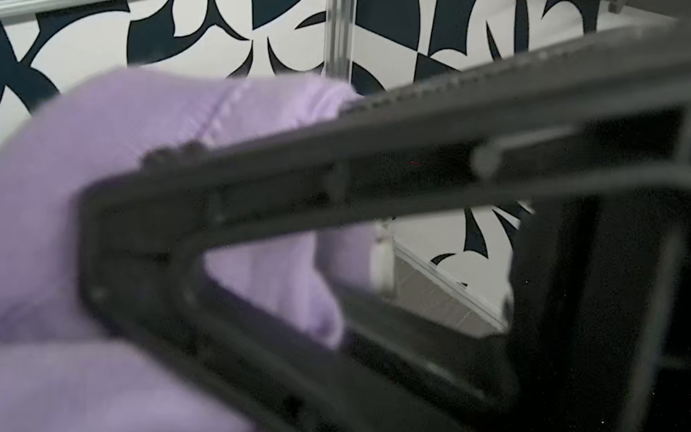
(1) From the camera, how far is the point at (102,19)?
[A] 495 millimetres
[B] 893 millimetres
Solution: A
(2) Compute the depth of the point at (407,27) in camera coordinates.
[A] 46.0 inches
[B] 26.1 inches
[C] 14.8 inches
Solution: B
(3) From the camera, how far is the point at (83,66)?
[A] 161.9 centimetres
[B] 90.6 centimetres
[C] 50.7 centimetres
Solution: C
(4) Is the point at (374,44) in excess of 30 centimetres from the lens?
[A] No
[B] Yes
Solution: B
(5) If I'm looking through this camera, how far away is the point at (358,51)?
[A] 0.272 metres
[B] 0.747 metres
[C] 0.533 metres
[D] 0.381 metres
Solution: B
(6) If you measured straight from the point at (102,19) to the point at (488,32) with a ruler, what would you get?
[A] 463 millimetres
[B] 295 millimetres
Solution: A
